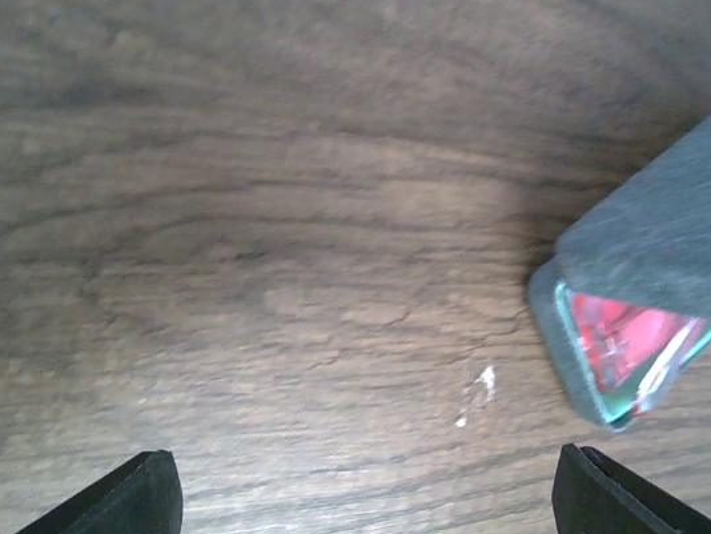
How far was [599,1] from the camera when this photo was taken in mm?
196

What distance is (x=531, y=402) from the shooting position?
190 mm

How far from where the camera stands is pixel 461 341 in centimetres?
17.6

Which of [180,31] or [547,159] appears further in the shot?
[547,159]

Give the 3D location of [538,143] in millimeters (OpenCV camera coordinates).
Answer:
(65, -44, 186)

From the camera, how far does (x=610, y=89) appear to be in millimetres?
200

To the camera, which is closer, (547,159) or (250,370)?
(250,370)

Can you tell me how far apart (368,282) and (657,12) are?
0.165m

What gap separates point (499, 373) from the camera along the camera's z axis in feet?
0.600

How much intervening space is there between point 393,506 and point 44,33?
164 millimetres

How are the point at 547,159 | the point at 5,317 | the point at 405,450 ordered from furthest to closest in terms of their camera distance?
the point at 547,159 → the point at 405,450 → the point at 5,317

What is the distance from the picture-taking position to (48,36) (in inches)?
4.94

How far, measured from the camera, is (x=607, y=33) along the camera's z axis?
198 millimetres

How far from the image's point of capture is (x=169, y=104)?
0.448 ft

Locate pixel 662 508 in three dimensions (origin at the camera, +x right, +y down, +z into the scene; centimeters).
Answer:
(4.0, 3.1, 6.5)

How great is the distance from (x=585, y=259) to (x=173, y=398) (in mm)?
125

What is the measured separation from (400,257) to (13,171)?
105 mm

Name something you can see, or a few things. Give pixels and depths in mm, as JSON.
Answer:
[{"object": "blue-grey case", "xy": [681, 232], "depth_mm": 137}, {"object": "red-orange sunglasses", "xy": [618, 345], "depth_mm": 184}, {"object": "wooden table", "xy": [266, 232], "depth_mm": 148}]
